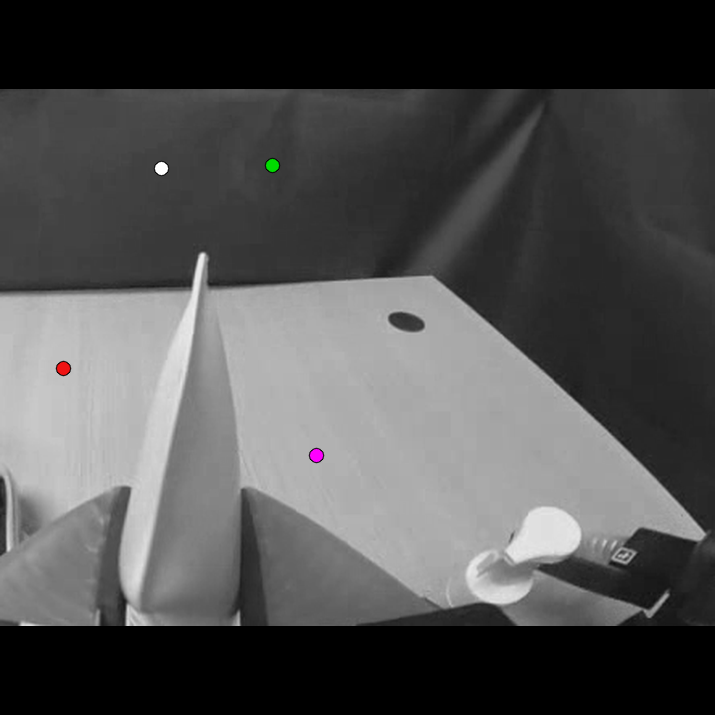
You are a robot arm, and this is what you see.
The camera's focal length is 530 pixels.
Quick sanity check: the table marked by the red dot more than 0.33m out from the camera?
yes
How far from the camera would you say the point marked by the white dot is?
0.570m
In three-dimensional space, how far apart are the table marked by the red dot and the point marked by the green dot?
0.404m
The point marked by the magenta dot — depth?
0.472m
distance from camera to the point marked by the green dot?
0.640m
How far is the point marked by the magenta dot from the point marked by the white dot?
0.435m
